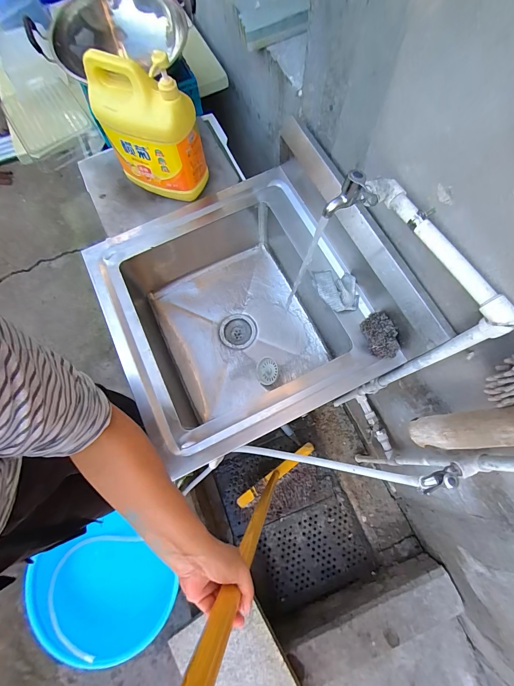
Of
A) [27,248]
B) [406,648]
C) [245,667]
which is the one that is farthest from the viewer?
[27,248]

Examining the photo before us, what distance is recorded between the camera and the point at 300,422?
4.527ft

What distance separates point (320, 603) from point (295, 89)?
1.656 m

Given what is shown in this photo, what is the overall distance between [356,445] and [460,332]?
36.18 inches

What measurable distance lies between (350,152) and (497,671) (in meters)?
1.590

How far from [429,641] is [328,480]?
630mm

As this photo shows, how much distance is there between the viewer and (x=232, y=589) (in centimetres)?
36.7

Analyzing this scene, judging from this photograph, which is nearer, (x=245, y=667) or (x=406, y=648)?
(x=245, y=667)

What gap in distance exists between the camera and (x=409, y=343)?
0.628 meters

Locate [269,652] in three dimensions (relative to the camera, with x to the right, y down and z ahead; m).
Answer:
(0.038, 0.979, 0.965)

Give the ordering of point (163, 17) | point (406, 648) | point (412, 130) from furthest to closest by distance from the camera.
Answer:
point (406, 648)
point (163, 17)
point (412, 130)

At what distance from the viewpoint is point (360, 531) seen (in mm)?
1231

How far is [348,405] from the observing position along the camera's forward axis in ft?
4.224

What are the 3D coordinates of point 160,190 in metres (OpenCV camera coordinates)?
(-0.241, -0.382, 0.762)

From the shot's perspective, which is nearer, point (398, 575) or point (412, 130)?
point (412, 130)

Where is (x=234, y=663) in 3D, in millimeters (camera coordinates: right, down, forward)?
(-72, 1004, 956)

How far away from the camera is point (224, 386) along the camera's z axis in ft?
2.739

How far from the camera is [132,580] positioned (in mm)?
1136

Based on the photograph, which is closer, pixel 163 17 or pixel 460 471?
pixel 460 471

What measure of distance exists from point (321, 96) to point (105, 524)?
1.544 meters

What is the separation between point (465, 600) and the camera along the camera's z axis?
993 millimetres

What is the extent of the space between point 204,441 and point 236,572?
266 millimetres

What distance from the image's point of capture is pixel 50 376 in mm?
268
